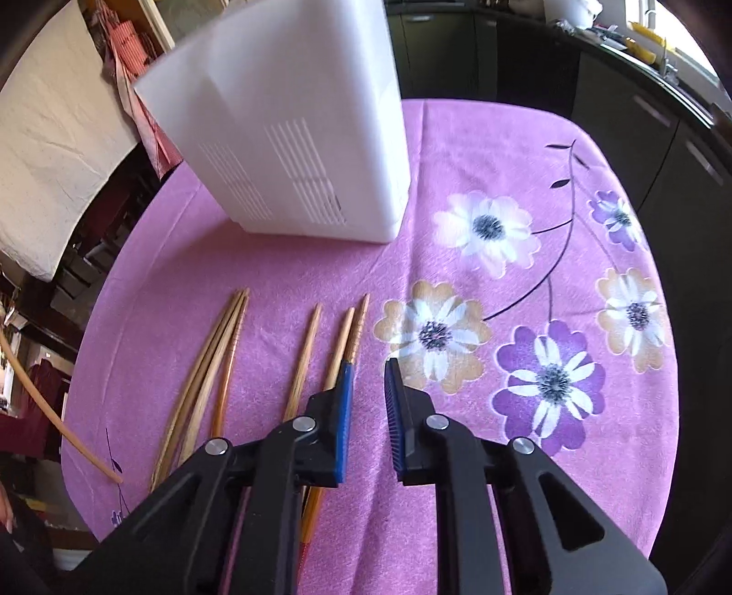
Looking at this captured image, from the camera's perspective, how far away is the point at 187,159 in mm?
143

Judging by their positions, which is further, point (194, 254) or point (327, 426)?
point (194, 254)

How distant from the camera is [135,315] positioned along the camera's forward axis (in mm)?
213

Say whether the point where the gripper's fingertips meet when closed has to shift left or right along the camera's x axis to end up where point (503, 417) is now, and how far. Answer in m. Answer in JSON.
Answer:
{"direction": "right", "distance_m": 0.068}

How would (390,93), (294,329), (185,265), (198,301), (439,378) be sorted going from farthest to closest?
(185,265) > (198,301) > (294,329) > (439,378) > (390,93)

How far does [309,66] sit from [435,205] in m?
0.134

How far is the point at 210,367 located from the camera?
16.3 centimetres

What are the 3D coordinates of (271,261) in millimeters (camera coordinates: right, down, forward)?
(-67, -30, 197)

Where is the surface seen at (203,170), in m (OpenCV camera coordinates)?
(-0.106, -0.087, 0.150)

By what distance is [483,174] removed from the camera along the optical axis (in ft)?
0.644

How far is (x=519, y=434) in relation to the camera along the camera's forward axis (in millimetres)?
113

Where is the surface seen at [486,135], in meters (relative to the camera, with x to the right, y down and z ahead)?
(0.120, -0.163, 0.222)

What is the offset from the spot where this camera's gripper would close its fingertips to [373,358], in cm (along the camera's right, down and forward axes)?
(0.4, -0.7, 2.0)

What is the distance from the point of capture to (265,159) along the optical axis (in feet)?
0.435

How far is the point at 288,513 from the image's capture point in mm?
49

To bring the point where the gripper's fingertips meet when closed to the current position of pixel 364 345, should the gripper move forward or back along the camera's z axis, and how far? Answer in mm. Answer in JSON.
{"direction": "forward", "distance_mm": 24}

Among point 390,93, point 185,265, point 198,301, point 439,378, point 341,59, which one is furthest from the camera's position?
point 185,265

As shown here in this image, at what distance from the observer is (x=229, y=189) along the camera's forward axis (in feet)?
0.542

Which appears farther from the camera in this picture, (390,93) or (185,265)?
(185,265)

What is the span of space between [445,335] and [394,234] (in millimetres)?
72

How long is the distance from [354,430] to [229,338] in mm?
104

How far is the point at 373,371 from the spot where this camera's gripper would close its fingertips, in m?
0.017

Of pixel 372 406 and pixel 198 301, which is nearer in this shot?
pixel 372 406

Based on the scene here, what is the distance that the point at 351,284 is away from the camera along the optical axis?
0.568 feet

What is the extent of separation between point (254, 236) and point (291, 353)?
0.111 m

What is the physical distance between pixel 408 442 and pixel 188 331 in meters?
0.186

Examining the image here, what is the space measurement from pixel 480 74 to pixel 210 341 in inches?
70.12
